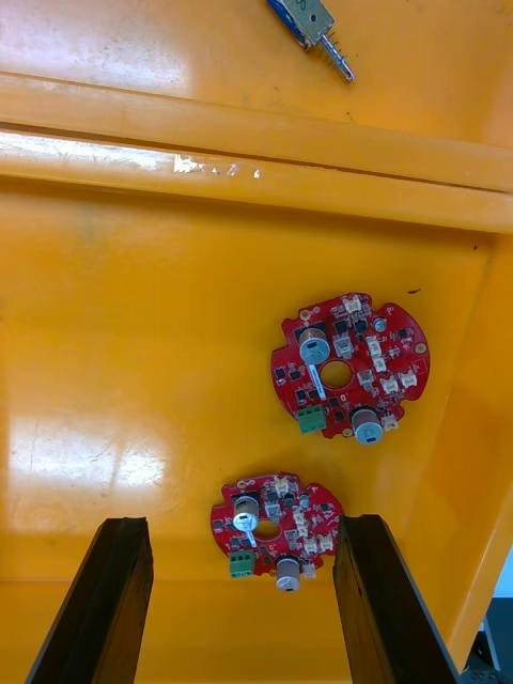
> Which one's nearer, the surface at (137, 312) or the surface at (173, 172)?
the surface at (173, 172)
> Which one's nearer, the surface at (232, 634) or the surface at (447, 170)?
the surface at (447, 170)
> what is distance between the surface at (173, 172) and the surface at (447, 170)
around 10.3cm
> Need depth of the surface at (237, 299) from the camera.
around 23.6cm
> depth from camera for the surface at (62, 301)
around 22.8cm
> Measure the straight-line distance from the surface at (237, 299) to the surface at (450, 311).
around 12.7cm
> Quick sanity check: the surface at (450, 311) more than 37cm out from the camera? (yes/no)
no
